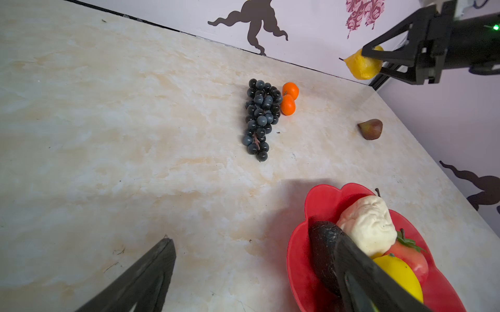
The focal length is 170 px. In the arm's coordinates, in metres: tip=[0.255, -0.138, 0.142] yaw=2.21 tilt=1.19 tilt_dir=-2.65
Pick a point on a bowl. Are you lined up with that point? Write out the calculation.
Bowl: at (327, 199)
Spot straight below the gripper: (211, 276)
Gap right in the image ≈ 0.154 m
Gap up in the image ≈ 0.092 m
Image right, in the arm's axes = (cos(yaw), sin(yaw)) = (cos(2.21), sin(2.21)) = (-0.597, 0.803)
Image up, in the arm's axes = (-sin(yaw), cos(yaw)) = (-0.803, -0.597)
Move = gap right * image right + gap up * image up = 0.154 * (-0.597, 0.803) + 0.092 * (-0.803, -0.597) = (-0.166, 0.069) m
New position = tip + move = (0.255, -0.138) + (-0.166, 0.069) = (0.089, -0.069) m
Distance to move = sqrt((-0.166)^2 + 0.069^2) = 0.180 m
Lined up (within 0.02 m)? 0.180 >= 0.02, so no
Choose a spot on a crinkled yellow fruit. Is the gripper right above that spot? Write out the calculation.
Crinkled yellow fruit: at (363, 66)
Spot straight below the gripper: (211, 276)
Gap right in the image ≈ 0.197 m
Gap up in the image ≈ 0.276 m
Image right, in the arm's axes = (cos(yaw), sin(yaw)) = (cos(2.21), sin(2.21)) = (-0.597, 0.803)
Image up, in the arm's axes = (-sin(yaw), cos(yaw)) = (-0.803, -0.597)
Move = gap right * image right + gap up * image up = 0.197 * (-0.597, 0.803) + 0.276 * (-0.803, -0.597) = (-0.339, -0.007) m
New position = tip + move = (0.255, -0.138) + (-0.339, -0.007) = (-0.084, -0.145) m
Distance to move = sqrt((-0.339)^2 + (-0.007)^2) = 0.339 m
Lined up (within 0.02 m)? 0.339 >= 0.02, so no
